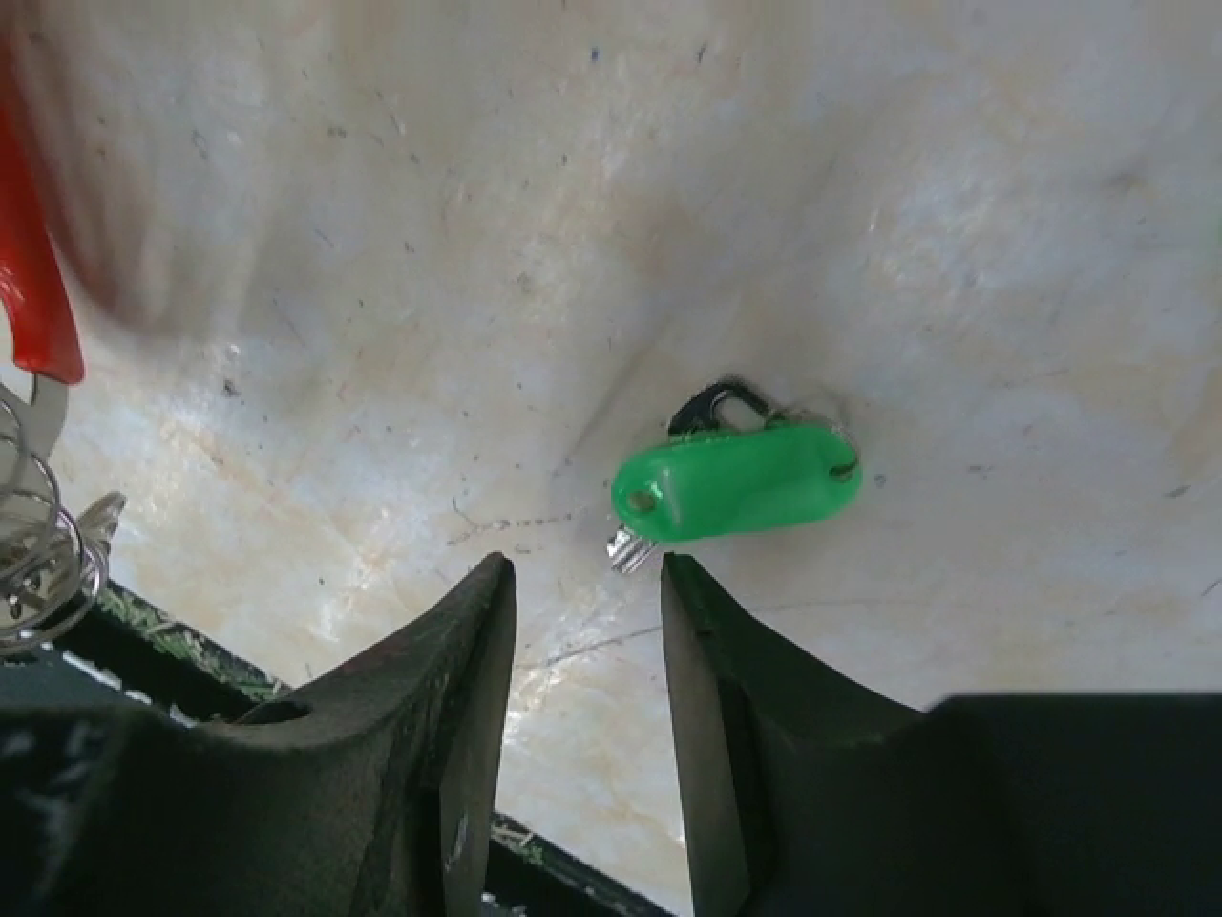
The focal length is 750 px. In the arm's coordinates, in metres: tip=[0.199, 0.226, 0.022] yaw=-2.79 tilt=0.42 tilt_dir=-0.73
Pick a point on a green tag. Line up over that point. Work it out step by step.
Green tag: pixel (707, 486)
Spot straight below the gripper: (607, 525)
Gap right in the picture: about 0.021 m
Gap up in the picture: about 0.017 m
Picture right, in the arm's axes = (cos(yaw), sin(yaw)) = (cos(-2.79), sin(-2.79)) = (-0.939, -0.344)
Picture up, in the arm's axes = (-sin(yaw), cos(yaw)) = (0.344, -0.939)
Move = gap right * picture right + gap up * picture up = 0.021 * (-0.939, -0.344) + 0.017 * (0.344, -0.939) = (-0.014, -0.023) m
New position = tip + move = (0.199, 0.226) + (-0.014, -0.023) = (0.185, 0.203) m
Distance to move = sqrt((-0.014)^2 + (-0.023)^2) = 0.027 m
Lined up before the move (within 0.02 m)? 0.027 >= 0.02, so no
